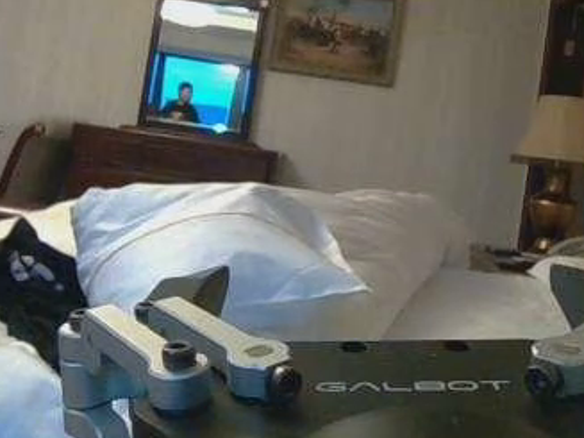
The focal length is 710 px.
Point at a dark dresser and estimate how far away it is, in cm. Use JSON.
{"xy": [109, 154], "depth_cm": 387.7}
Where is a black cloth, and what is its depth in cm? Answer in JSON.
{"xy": [25, 283], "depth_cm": 106.8}
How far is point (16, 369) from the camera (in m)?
0.846
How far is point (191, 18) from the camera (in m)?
4.361
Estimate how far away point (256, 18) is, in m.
4.377
